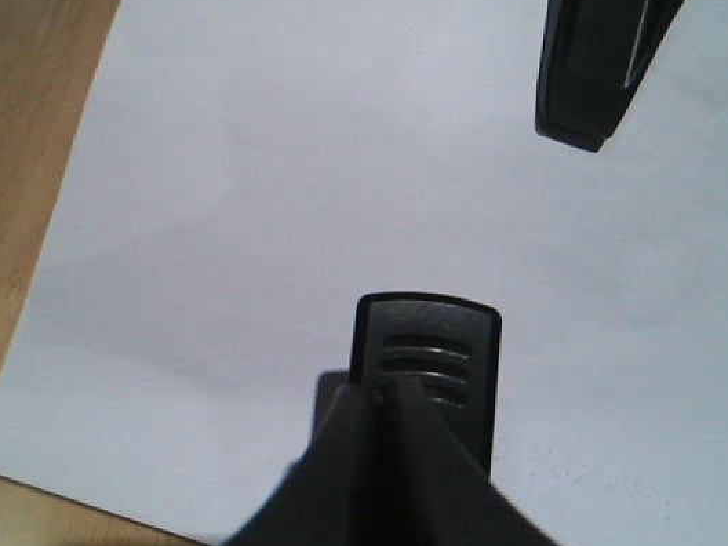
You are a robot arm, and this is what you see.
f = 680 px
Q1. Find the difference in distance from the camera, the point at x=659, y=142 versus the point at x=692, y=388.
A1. 4.3 centimeters

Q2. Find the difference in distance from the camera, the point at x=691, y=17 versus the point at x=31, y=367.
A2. 7.7 centimeters

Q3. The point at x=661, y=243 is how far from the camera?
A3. 25.8 centimeters

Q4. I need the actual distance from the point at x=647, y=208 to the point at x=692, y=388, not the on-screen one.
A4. 7.1 centimeters

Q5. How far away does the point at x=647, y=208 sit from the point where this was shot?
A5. 26.5 centimeters

